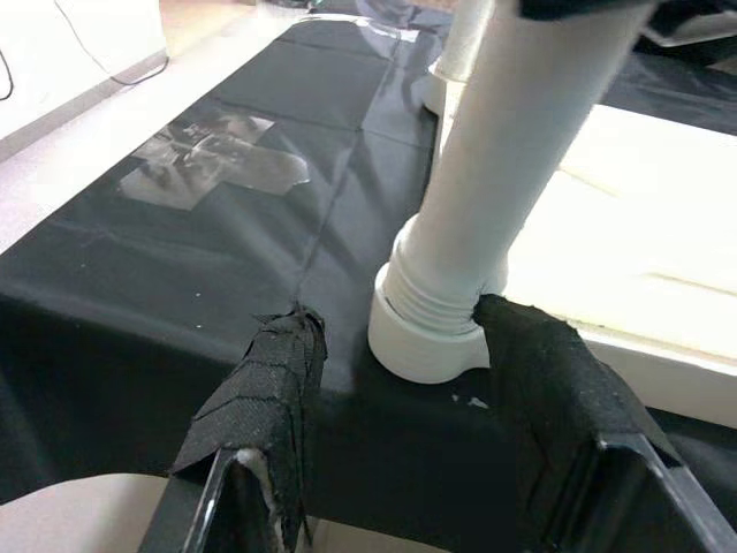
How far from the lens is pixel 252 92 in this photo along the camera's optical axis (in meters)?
0.345

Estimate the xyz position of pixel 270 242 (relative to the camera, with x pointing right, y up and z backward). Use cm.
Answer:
(-5.0, 1.6, -22.6)

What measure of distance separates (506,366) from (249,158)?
231 mm

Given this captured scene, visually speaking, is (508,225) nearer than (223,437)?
No

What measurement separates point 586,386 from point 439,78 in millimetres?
386

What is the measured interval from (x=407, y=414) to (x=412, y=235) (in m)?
0.073

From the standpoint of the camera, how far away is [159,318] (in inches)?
7.11

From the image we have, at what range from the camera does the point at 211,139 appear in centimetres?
28.5

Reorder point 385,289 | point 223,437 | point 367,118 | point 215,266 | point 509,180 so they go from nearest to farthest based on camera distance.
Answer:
point 223,437 → point 509,180 → point 385,289 → point 215,266 → point 367,118

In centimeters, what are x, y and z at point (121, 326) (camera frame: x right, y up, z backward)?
(-9.5, -1.9, -17.5)

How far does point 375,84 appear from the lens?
40.7cm

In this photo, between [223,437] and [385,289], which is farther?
[385,289]

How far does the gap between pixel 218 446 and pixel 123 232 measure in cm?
18.1

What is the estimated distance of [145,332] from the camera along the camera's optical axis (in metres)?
0.175

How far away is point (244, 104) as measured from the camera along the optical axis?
32.8 cm

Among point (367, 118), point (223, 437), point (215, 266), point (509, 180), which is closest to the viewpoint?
point (223, 437)

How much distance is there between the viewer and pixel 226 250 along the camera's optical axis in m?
0.216

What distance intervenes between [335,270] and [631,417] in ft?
0.552

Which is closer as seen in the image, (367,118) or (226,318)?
(226,318)

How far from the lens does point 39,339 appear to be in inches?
7.00

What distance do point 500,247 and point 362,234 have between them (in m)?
0.122

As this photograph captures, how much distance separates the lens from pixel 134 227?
0.214m

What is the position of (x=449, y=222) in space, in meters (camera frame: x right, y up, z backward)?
(0.021, 0.015, -0.131)
